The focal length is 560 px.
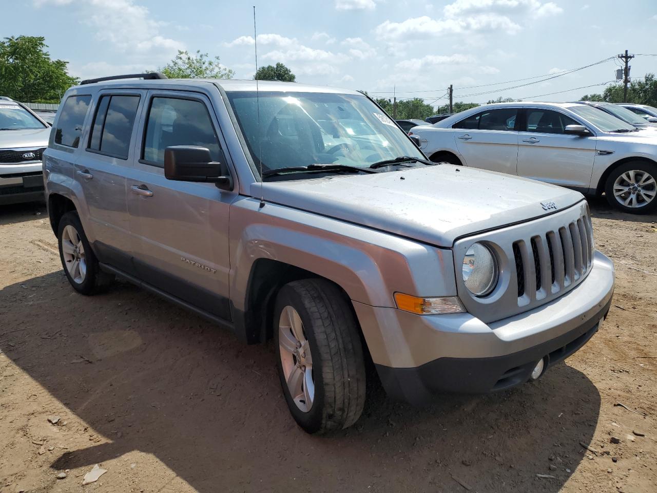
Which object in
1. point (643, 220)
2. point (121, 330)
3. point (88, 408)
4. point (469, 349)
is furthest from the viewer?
point (643, 220)

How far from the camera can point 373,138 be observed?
12.9 feet

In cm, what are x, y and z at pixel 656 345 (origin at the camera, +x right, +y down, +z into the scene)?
(230, 69, 390)

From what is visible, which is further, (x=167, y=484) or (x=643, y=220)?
(x=643, y=220)

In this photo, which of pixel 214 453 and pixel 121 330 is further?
pixel 121 330

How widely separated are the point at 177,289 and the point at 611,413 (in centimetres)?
277

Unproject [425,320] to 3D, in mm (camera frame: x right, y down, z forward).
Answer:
(411, 311, 2354)

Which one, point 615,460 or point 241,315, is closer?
point 615,460

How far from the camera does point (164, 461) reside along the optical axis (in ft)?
9.29

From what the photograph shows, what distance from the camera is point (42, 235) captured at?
776cm

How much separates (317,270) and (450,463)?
3.81 feet

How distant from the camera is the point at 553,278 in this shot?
281 cm

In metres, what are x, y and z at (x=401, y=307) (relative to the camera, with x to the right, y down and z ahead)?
(0.32, 0.26, 2.40)

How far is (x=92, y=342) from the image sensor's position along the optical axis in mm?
4262

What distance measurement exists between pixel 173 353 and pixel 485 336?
2.48 m

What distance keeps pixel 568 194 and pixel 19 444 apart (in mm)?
3373

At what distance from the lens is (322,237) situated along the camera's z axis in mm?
2689

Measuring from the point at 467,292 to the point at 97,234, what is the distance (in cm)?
340

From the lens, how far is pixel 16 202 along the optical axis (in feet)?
28.7

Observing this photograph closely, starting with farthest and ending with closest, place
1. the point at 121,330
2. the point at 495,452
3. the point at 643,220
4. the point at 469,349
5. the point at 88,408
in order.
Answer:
the point at 643,220 → the point at 121,330 → the point at 88,408 → the point at 495,452 → the point at 469,349

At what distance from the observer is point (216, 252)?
333 centimetres

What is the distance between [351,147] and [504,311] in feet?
5.40

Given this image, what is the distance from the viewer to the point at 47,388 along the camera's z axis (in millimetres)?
3594
